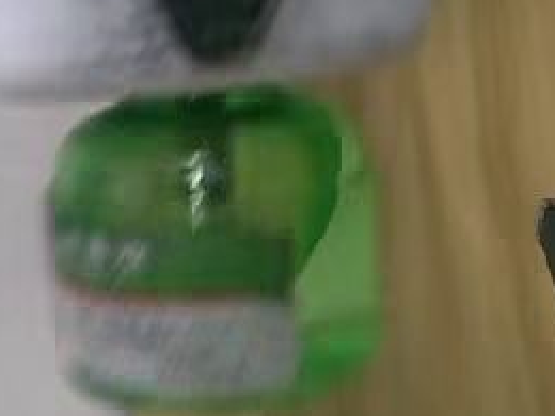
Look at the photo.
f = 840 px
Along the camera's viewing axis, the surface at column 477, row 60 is 27.3 cm out.
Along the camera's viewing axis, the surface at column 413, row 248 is 25.9 cm out.
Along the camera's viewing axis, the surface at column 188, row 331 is 9.4 cm out.
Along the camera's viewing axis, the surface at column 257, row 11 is 7.5 cm out.
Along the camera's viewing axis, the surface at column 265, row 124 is 9.1 cm out.
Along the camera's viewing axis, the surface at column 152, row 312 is 9.4 cm out.
